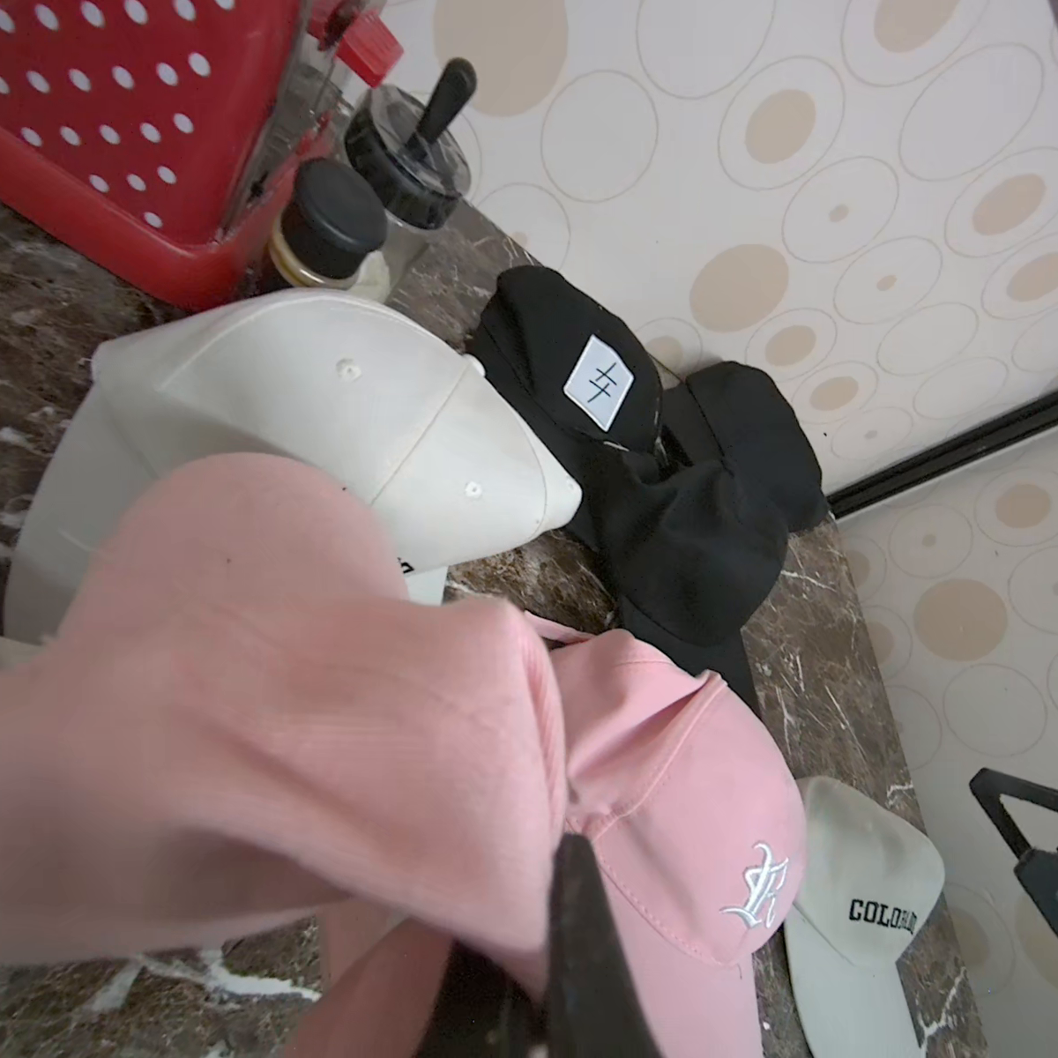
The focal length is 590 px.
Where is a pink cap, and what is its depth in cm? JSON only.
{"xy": [688, 802], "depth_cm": 30.5}
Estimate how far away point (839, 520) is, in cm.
94.7
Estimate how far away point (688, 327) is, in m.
0.694
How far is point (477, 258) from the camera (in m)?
0.497
